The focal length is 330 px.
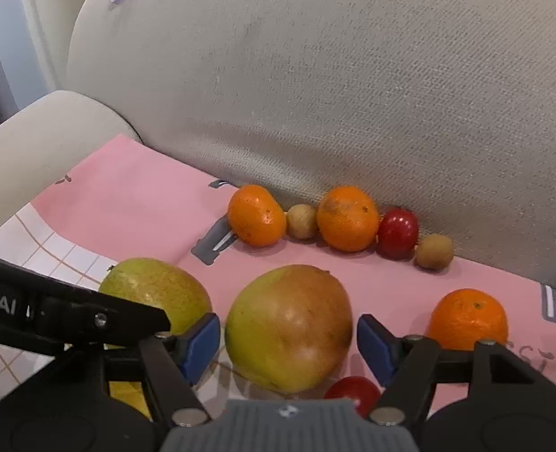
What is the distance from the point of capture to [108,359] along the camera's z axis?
0.269ft

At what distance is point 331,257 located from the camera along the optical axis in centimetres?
23.4

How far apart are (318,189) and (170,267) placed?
0.140 metres

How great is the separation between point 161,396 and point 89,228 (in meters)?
0.260

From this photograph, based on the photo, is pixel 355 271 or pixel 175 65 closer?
pixel 355 271

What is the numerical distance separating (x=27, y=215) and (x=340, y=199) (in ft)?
0.973

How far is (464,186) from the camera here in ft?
0.670

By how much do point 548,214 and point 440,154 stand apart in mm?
88

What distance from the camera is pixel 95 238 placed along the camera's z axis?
262 mm

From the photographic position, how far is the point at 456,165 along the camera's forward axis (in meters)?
0.202

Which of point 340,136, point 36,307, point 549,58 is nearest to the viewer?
point 36,307

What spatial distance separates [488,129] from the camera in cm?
18.2

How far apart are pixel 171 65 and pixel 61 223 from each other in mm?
190

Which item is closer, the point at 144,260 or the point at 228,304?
the point at 144,260

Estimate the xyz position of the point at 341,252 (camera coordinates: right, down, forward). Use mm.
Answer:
(45, 19, 238)

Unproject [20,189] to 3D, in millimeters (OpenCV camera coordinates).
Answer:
(-286, -46, 293)

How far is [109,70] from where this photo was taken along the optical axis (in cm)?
36.4

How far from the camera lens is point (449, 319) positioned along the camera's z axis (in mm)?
153

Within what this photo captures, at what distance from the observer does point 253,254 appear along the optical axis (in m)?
0.241

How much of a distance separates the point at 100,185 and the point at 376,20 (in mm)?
295

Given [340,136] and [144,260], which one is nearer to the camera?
[144,260]

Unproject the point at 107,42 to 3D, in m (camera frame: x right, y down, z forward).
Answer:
(-0.223, -0.241, 0.352)

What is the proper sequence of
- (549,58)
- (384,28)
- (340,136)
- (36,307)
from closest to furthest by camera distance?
(36,307)
(549,58)
(384,28)
(340,136)
